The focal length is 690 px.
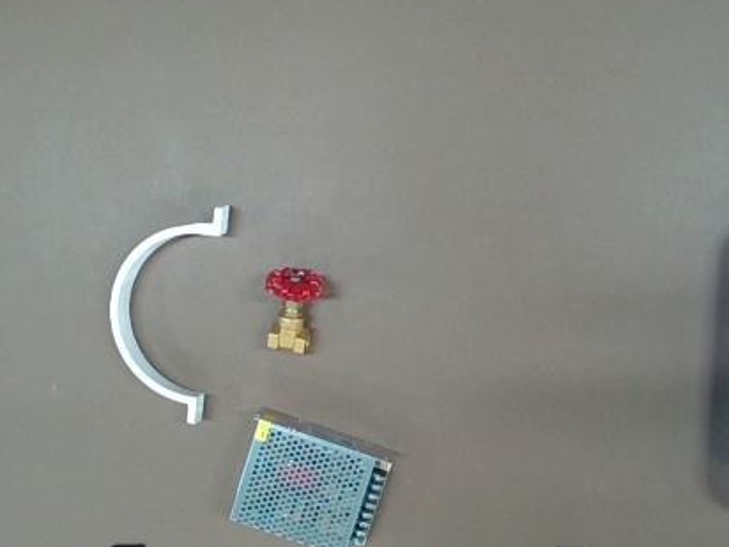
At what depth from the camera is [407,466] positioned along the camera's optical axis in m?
0.629

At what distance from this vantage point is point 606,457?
612 millimetres

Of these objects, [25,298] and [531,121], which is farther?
[25,298]

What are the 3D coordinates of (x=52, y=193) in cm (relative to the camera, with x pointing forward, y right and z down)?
(64.7, -28.6, -7.2)

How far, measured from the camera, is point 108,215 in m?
0.643

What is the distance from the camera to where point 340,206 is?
2.046ft

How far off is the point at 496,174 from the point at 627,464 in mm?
291

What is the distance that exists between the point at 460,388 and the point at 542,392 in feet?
0.244

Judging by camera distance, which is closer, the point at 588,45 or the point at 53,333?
the point at 588,45

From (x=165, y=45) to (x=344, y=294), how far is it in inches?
10.72

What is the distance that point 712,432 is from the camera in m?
0.602

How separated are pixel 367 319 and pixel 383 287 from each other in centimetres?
3.3

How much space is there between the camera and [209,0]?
0.627 metres

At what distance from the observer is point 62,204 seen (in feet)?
2.122

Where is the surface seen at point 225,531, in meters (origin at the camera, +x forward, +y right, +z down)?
(0.647, -0.133, 0.249)

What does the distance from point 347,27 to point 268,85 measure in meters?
0.086

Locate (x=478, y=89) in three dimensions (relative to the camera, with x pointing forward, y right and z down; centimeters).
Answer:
(60.8, 10.0, -16.0)

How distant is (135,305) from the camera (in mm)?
644

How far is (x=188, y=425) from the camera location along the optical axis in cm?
64.6

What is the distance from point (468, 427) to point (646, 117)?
31.6cm

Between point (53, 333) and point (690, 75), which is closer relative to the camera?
point (690, 75)
